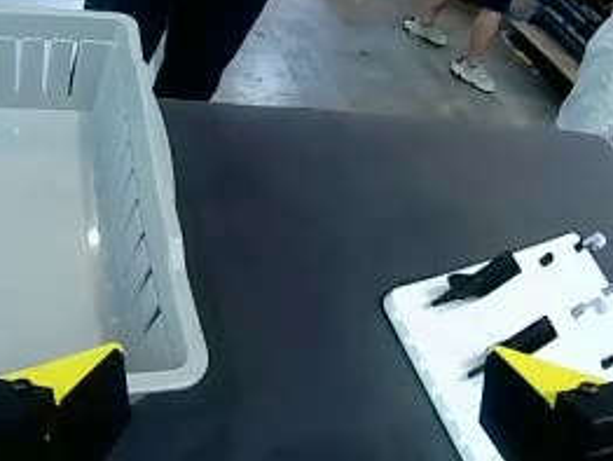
The distance from the camera to the point at 403,8 is 264.1 centimetres.
The distance from the point at 403,8 to the point at 462,352 is 273.6 centimetres.
In this photo, of the point at 490,415 and the point at 293,31, the one closer to the camera is the point at 490,415.
